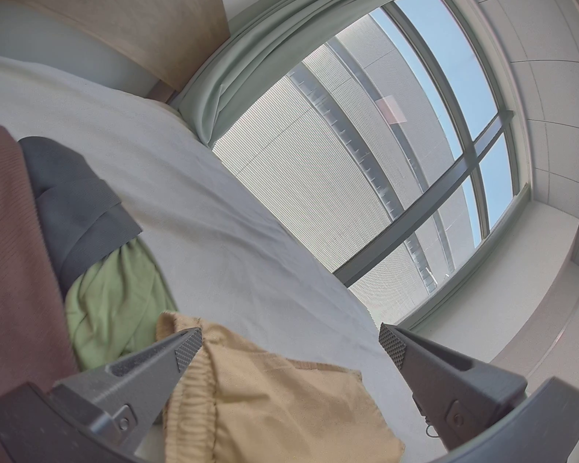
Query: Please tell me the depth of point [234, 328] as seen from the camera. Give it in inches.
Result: Approximately 8.8 in.
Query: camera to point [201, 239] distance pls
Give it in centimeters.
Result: Approximately 30.0 cm.
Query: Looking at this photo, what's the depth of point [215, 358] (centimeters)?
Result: Approximately 11.3 cm.
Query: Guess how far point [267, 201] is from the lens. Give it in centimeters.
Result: Approximately 116.5 cm.
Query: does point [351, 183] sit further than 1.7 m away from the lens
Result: No.
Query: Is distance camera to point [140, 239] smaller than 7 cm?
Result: No.
